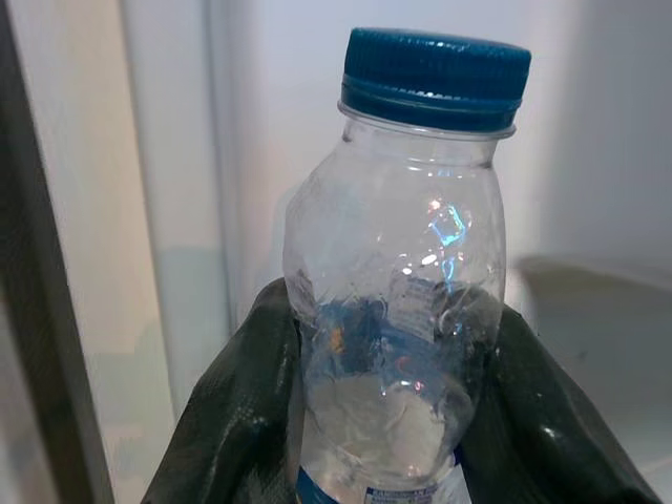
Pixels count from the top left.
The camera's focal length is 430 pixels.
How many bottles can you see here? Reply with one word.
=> One
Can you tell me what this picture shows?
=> A clear plastic bottle with a blue screw cap is upright between two dark gripper fingers, with a pale surface behind it.
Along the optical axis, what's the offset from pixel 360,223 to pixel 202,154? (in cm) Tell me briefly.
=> Depth difference is 4.0 centimetres.
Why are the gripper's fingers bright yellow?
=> They're not yellow; they're dark, nearly black.
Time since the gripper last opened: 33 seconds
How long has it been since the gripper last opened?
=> 33 seconds
